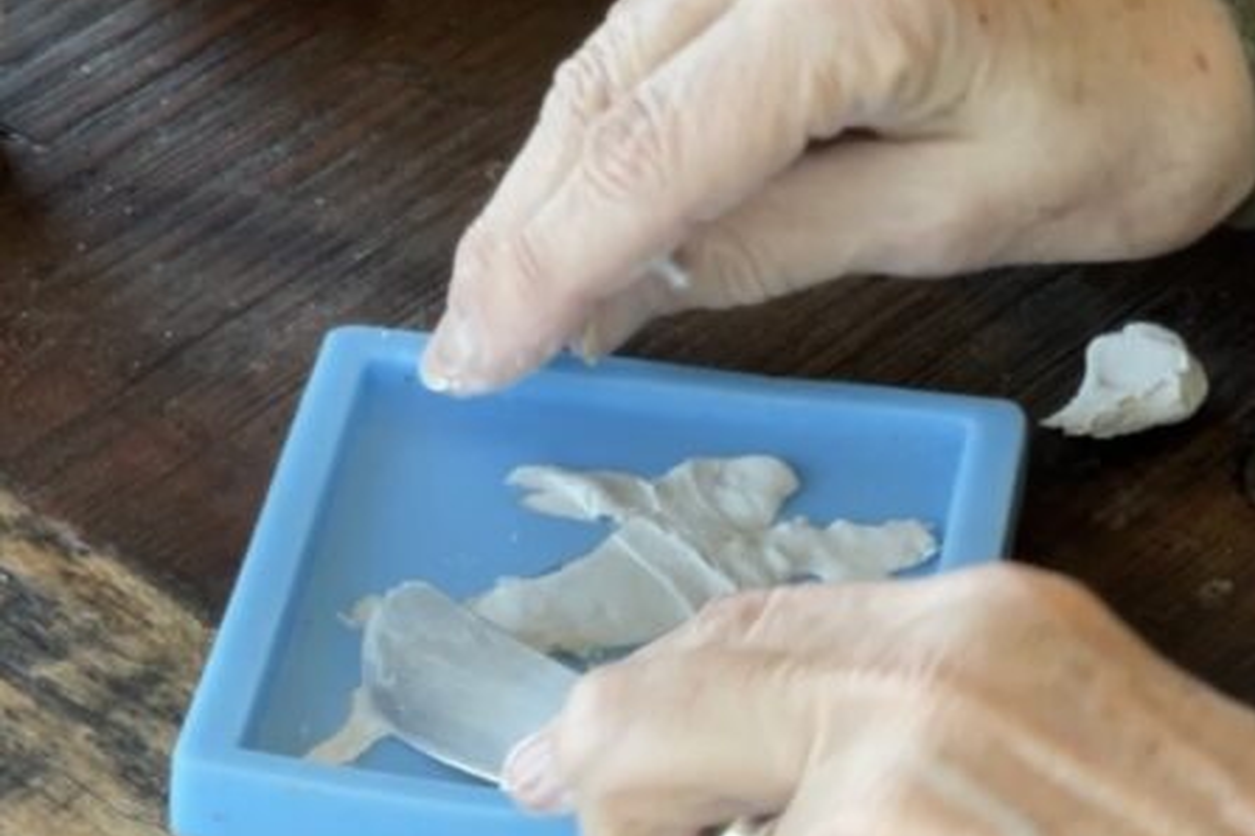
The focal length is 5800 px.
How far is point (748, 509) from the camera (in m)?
0.985
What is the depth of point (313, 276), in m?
1.040
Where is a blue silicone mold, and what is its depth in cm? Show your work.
Position in the image: (470, 534)
Endpoints: (175, 747), (998, 402)
Apparent size = √((998 − 175)² + (747 − 402)²) = 892 px
Physical size ≈ 15.1 cm
Depth = focal length × physical size / apparent size = 5800 × 15.1 / 892 = 98.2 cm
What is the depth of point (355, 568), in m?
0.975
